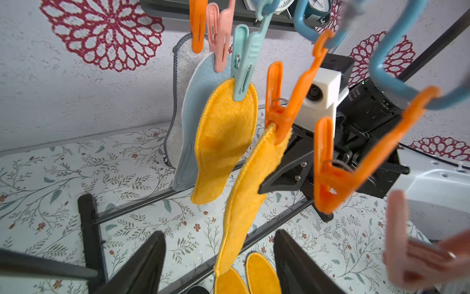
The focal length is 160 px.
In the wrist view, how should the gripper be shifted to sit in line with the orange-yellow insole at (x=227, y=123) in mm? right by 5, up by 21
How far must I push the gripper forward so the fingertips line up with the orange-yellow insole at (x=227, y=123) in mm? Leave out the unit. 126
